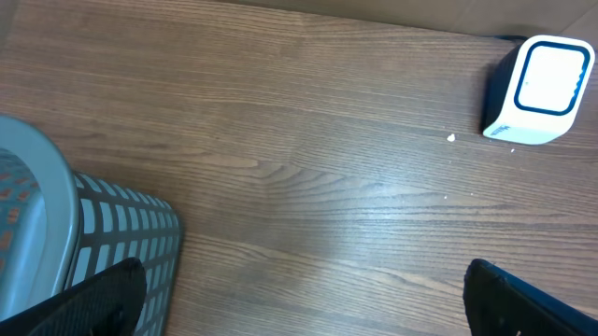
**Question:** What's the move from fingertips to the white barcode scanner, per gripper axis?
**Answer:** 300 millimeters to the right, 5 millimeters up, 320 millimeters forward

